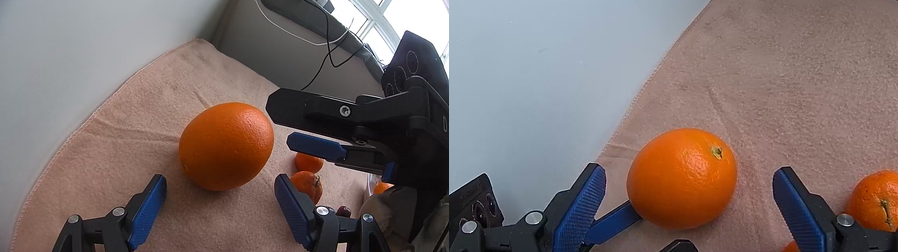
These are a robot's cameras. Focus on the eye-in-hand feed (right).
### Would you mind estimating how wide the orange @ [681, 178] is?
2.6 inches

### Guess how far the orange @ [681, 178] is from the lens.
5.1 inches

